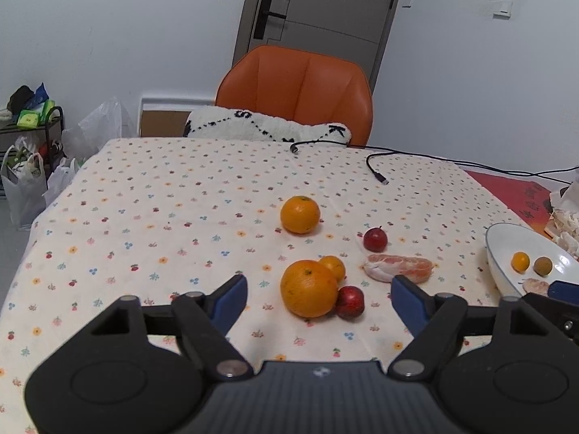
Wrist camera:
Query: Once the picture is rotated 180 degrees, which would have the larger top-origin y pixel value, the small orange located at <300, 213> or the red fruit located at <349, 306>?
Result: The small orange
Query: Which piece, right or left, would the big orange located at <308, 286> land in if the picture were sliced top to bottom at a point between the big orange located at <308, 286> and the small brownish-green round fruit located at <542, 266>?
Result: Left
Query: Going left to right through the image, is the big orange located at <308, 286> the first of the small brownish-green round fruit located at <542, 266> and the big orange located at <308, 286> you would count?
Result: Yes
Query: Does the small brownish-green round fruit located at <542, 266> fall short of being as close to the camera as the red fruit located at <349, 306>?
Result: Yes
